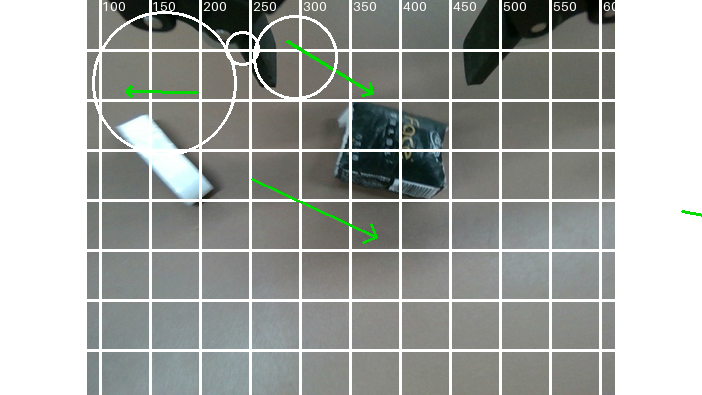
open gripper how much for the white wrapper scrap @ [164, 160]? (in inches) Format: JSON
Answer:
{"result_in": 0.8}
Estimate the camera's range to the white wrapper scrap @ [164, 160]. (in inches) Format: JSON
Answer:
{"result_in": 7.8}
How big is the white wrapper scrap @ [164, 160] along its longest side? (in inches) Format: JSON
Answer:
{"result_in": 2.6}
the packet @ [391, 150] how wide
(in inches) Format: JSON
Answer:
{"result_in": 2.8}
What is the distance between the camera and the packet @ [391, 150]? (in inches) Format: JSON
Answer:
{"result_in": 8.2}
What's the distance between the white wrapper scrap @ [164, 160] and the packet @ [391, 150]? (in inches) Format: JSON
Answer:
{"result_in": 5.6}
